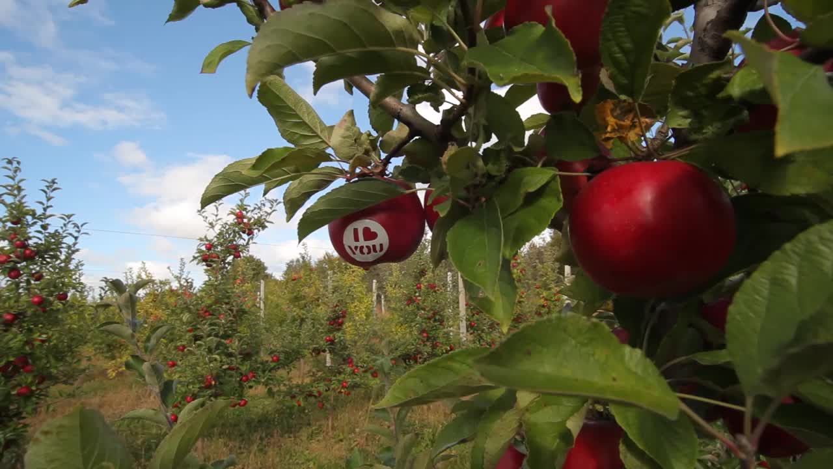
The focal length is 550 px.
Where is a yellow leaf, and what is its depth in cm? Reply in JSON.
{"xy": [621, 121], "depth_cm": 31.5}
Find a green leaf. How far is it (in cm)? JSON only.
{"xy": [578, 365], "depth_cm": 20.0}
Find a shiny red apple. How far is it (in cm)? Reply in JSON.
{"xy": [651, 228], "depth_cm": 28.2}
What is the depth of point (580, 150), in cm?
32.4
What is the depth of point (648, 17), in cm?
26.2
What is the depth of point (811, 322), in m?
0.194
